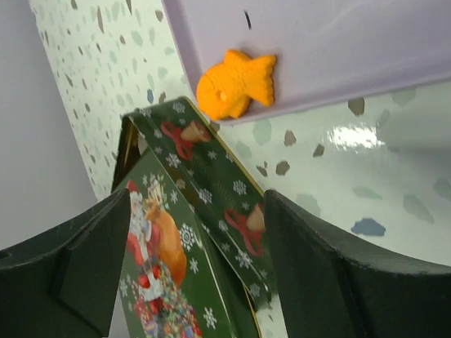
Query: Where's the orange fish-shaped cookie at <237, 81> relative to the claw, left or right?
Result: That's right.
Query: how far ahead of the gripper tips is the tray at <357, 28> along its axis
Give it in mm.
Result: 53 mm forward.
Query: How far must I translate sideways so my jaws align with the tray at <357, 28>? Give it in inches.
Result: For the tray at <357, 28>: 2.8 in to the right.
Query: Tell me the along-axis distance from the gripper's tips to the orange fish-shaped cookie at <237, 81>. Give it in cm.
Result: About 7.6 cm along the axis.
